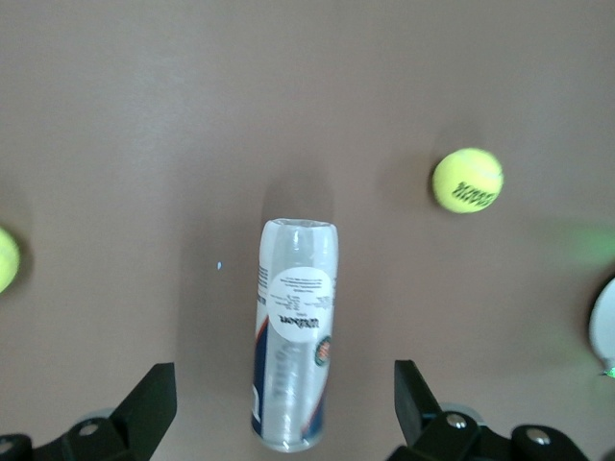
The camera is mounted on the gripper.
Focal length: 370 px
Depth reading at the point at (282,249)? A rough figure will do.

About 13 inches.

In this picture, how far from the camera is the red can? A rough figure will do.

No red can in view.

